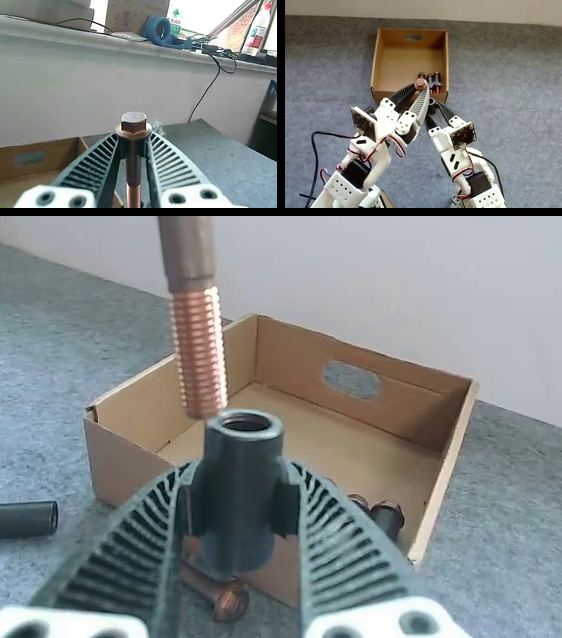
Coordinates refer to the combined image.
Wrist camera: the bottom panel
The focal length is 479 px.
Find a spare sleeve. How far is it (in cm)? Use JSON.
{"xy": [19, 520], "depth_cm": 25.4}
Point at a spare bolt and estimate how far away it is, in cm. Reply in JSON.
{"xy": [216, 591], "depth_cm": 23.6}
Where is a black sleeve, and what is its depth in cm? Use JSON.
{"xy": [239, 448], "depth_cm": 10.6}
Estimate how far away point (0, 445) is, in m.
0.32
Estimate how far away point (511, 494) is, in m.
0.34
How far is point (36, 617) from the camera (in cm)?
7.0
